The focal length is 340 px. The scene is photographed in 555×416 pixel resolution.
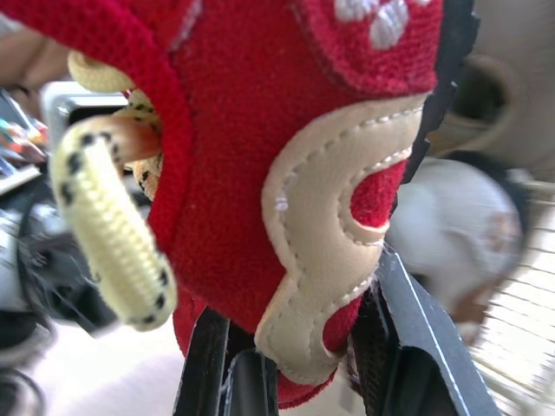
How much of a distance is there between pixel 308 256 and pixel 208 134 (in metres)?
0.024

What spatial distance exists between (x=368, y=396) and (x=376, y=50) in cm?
6.4

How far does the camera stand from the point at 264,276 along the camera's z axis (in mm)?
57

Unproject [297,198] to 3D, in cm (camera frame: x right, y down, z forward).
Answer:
(0.3, -0.2, 5.1)

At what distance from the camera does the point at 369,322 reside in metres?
0.067

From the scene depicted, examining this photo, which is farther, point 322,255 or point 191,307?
point 191,307

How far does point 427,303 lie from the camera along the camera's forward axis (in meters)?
0.067

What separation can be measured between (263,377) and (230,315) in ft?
0.041

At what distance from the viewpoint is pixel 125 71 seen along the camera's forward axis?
0.050 m

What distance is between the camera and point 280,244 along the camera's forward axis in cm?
5.3

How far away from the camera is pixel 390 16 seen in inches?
1.91

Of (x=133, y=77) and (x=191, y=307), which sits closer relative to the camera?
(x=133, y=77)

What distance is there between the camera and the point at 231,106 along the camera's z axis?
0.050 meters

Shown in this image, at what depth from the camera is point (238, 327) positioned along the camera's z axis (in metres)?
0.064

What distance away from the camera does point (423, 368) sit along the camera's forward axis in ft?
0.191

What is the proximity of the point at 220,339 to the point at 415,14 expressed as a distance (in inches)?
2.49

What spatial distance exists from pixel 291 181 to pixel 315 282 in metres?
0.017

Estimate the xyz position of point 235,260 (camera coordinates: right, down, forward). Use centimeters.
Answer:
(-0.7, 0.8, 5.6)

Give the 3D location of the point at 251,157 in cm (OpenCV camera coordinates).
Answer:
(-0.4, -0.8, 5.1)
